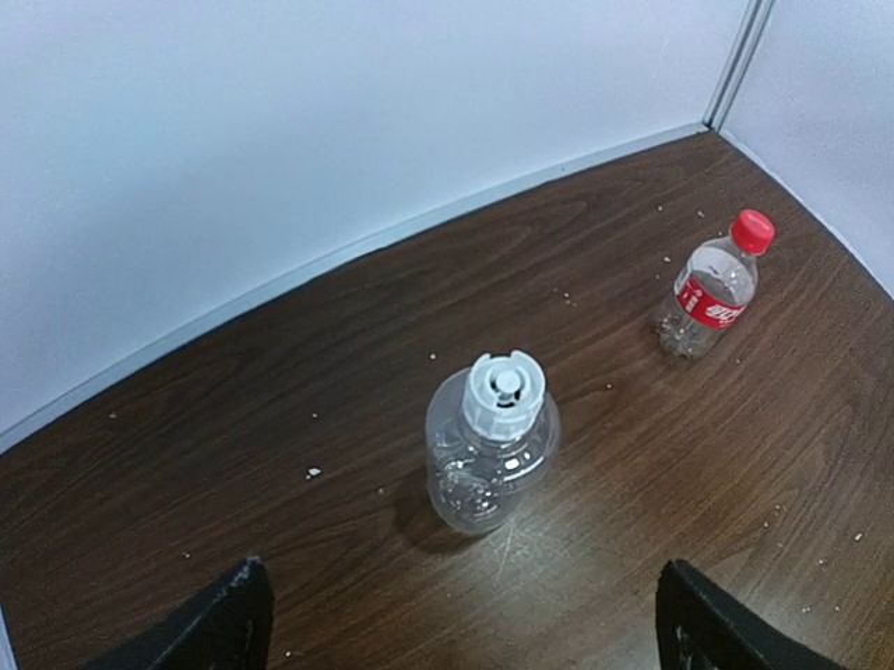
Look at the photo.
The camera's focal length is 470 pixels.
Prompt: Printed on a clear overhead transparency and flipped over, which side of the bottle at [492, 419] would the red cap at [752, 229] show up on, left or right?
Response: left

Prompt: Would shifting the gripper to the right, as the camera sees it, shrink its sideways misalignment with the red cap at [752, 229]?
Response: yes

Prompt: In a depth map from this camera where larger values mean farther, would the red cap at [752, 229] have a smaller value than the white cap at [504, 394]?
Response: no

